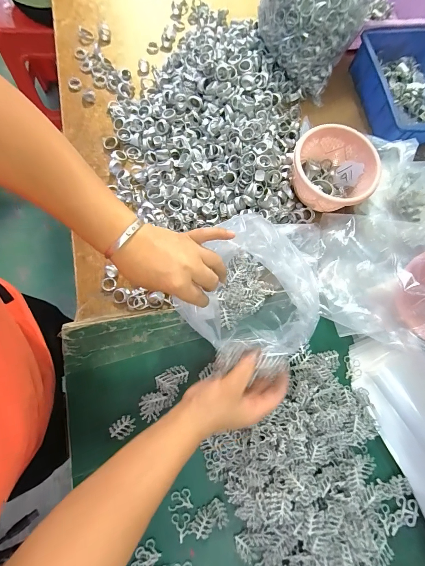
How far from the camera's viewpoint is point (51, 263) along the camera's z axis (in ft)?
4.262

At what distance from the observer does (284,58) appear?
1.814 ft

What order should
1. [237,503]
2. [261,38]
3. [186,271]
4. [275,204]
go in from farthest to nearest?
[261,38], [275,204], [237,503], [186,271]

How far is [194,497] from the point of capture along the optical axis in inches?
15.98

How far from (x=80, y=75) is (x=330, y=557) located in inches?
35.71

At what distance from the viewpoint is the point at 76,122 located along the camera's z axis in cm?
54.6

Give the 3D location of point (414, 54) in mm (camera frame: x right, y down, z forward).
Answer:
(442, -499, 587)

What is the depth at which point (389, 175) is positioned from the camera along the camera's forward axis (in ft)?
1.604

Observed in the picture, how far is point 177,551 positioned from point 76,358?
0.301 m

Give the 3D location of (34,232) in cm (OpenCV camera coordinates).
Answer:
(-77.7, -22.5, 128.0)

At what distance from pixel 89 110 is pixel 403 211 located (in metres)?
0.615

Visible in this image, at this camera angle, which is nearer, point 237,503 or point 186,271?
point 186,271

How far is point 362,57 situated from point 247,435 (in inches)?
29.78

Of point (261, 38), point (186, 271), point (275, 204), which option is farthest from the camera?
point (261, 38)

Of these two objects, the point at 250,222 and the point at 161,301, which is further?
the point at 161,301

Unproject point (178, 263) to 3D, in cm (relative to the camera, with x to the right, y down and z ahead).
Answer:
(-3.4, -2.0, 29.4)

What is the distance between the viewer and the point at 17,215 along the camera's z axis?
1257 millimetres

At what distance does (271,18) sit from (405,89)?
32.7cm

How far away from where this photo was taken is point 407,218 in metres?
0.490

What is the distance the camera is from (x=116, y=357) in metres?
0.441

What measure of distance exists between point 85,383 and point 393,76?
852mm

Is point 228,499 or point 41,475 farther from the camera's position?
point 41,475

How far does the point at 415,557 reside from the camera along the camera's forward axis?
42.8 cm
